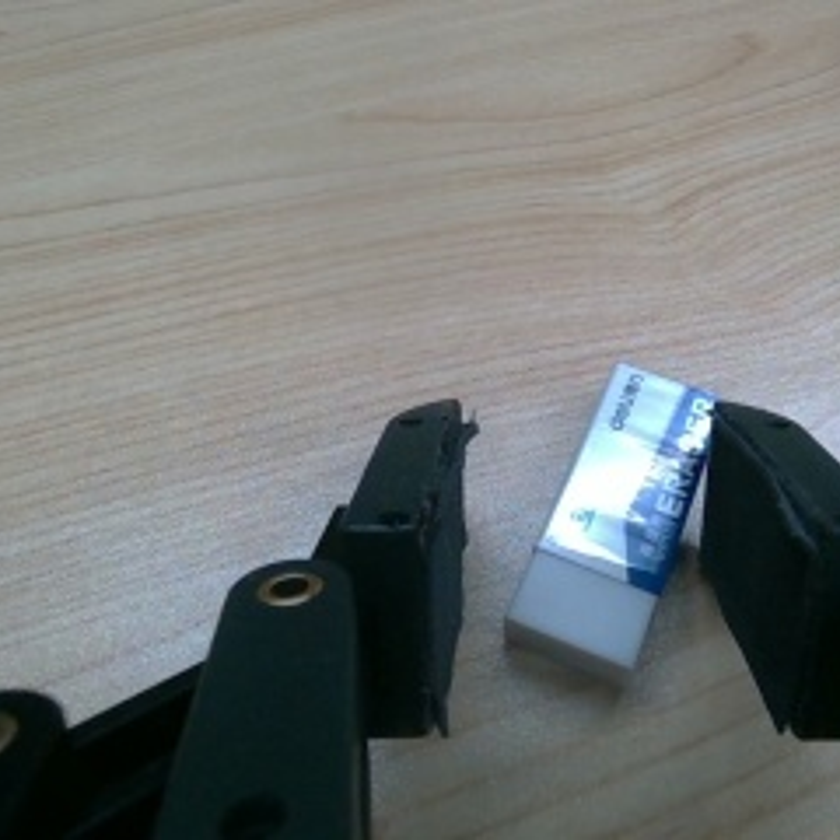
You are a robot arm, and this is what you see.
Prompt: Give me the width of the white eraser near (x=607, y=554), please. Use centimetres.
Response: Best guess: 1.6 centimetres.

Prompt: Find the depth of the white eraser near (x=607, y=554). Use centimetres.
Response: It's 9.7 centimetres away.

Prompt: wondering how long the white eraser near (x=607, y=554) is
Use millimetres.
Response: Looks like 43 millimetres.

